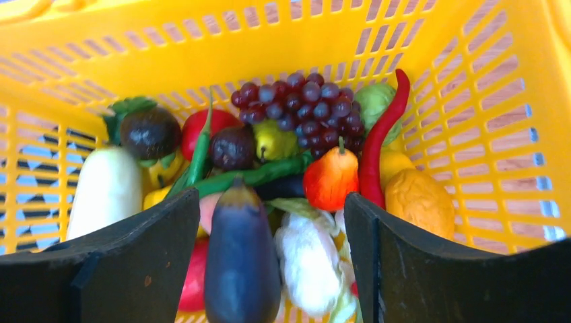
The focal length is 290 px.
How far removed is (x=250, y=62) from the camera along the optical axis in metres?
0.271

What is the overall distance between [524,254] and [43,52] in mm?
303

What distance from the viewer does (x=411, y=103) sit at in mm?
323

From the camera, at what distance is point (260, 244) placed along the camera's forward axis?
25.9 cm

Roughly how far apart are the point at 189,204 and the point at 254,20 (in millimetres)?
154

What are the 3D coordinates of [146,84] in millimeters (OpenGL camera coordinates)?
(-136, 75, -288)

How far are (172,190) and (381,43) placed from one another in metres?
0.247

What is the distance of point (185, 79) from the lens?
28.7 centimetres

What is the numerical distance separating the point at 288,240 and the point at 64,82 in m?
0.260

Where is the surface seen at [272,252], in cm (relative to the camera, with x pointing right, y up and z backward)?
(-1.0, -8.7, -27.2)

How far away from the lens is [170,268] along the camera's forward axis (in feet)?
0.366

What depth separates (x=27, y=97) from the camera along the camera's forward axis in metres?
0.273

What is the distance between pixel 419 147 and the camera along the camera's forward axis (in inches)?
12.56

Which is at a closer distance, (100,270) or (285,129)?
(100,270)

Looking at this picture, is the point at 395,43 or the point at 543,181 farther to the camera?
the point at 395,43

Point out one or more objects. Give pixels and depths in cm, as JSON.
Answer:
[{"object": "cream-white vegetable", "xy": [108, 192], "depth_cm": 29.5}, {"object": "orange-red fruit", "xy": [330, 177], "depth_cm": 27.8}, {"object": "dark eggplant", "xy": [242, 259], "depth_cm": 24.7}]

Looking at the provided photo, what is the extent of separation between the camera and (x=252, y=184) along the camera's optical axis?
0.983 ft

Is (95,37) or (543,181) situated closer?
(543,181)
